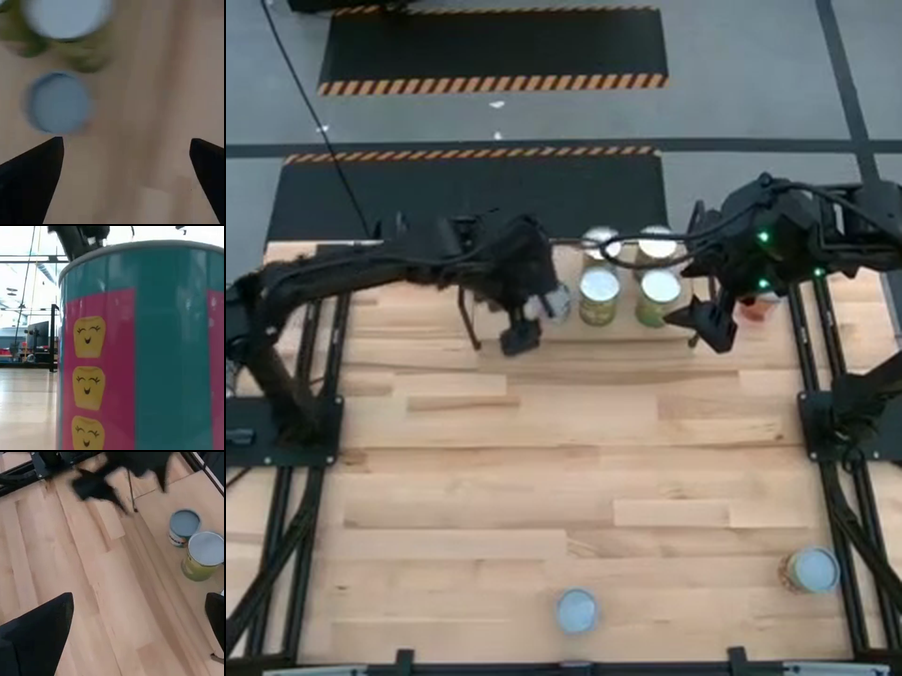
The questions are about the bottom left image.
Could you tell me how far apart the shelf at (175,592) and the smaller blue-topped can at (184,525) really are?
The direct distance between the shelf at (175,592) and the smaller blue-topped can at (184,525) works out to 153 millimetres.

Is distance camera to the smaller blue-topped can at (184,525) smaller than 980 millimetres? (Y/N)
Y

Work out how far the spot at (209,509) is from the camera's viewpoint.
The distance between the camera and the spot at (209,509) comes out to 468 millimetres.

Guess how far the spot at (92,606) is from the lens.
Measured from the camera, the spot at (92,606) is 488 millimetres away.

